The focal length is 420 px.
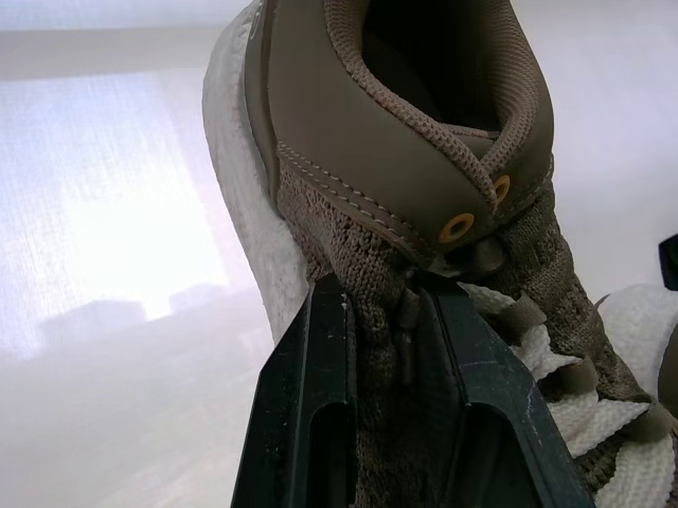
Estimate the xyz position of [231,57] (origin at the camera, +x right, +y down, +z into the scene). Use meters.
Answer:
(-0.033, -0.058, 0.125)

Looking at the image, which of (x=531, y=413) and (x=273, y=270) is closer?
(x=531, y=413)

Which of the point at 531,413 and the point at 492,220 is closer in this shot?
the point at 531,413

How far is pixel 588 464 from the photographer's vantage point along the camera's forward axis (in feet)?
0.30

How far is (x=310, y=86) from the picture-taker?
0.08m

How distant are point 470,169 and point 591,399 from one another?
0.06 metres

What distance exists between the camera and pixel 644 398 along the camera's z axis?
0.331ft

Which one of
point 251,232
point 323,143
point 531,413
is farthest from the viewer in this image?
point 251,232

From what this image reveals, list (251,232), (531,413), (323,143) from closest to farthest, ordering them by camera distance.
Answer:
(531,413)
(323,143)
(251,232)

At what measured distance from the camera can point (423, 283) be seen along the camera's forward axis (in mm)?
81

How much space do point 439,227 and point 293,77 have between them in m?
0.04

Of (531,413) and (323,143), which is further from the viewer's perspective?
(323,143)

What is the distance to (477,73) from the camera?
10.1cm

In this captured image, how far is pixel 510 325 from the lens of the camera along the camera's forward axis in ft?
0.31

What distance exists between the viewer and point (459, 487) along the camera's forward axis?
67 mm

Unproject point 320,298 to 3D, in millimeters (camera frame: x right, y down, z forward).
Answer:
(-4, 9, 77)

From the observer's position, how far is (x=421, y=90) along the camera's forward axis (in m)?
0.12

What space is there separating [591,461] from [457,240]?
0.200 feet

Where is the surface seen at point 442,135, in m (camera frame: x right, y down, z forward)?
(0.018, -0.020, 0.073)

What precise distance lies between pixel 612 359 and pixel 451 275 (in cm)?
5.0

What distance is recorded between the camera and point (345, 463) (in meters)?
0.06

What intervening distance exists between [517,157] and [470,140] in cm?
1.0

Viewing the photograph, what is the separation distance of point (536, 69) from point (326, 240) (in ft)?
0.20
